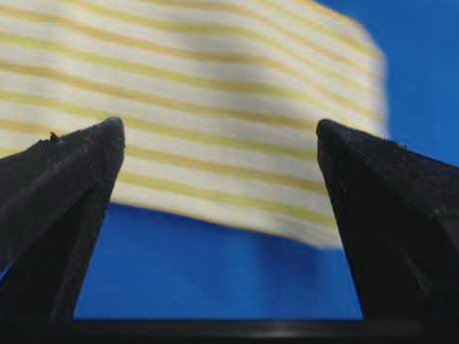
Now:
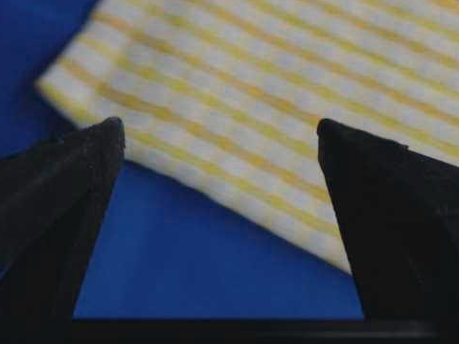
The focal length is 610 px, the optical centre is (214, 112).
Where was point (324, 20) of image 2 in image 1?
out of view
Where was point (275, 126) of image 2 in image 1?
out of view
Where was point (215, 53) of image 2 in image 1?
out of view
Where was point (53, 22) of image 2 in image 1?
out of view
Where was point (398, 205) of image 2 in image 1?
on the gripper
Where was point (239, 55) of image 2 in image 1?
out of view
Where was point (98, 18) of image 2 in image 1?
out of view
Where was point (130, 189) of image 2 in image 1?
out of view
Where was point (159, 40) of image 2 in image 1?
out of view
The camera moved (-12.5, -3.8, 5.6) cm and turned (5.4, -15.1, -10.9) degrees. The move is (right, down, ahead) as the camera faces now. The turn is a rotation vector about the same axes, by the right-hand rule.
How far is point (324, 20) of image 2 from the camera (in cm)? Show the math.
Match in image 1: out of view, so can't triangulate
Depth by eye ~ 26.6 cm
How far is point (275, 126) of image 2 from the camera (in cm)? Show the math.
Match in image 1: out of view, so can't triangulate
Depth by eye ~ 24.7 cm
